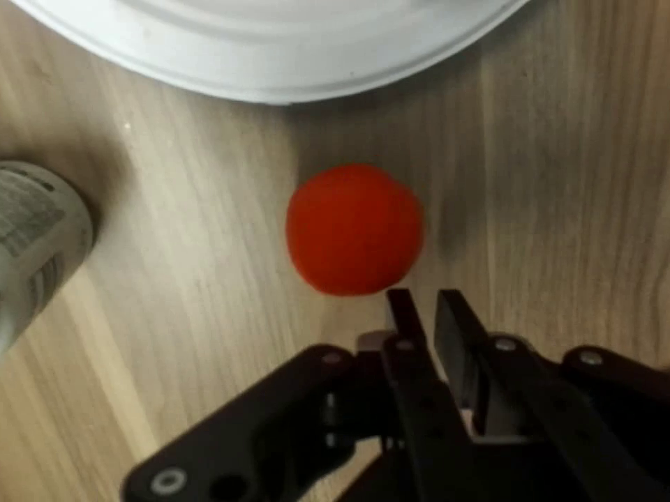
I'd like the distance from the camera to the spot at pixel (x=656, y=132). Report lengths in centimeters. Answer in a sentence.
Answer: In this image, the depth of the spot at pixel (x=656, y=132) is roughly 19.0 cm.
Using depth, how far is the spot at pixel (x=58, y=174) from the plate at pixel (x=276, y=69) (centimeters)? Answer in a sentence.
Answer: From the spot at pixel (x=58, y=174) to the plate at pixel (x=276, y=69) it is 8.6 cm.
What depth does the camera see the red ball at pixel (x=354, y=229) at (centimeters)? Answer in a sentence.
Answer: In this image, the depth of the red ball at pixel (x=354, y=229) is roughly 14.5 cm.
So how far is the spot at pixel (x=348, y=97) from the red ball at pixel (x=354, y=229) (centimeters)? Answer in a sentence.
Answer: The direct distance between the spot at pixel (x=348, y=97) and the red ball at pixel (x=354, y=229) works out to 5.5 cm.
